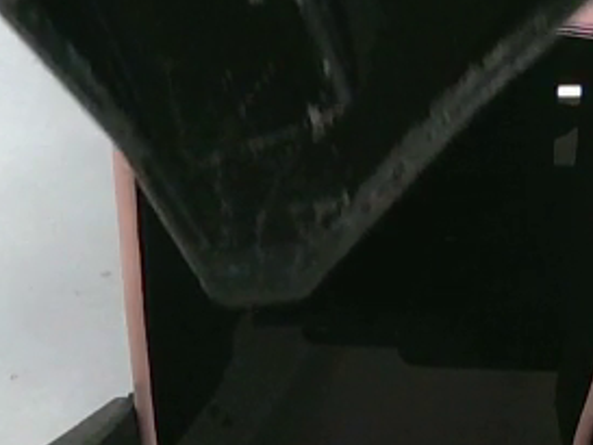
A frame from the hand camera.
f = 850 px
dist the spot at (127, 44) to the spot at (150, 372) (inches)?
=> About 2.7 inches.
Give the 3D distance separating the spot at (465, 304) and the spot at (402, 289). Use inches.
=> approx 0.4 inches
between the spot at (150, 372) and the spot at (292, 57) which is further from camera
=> The spot at (150, 372) is further.
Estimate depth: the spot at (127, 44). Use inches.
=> 3.0 inches.
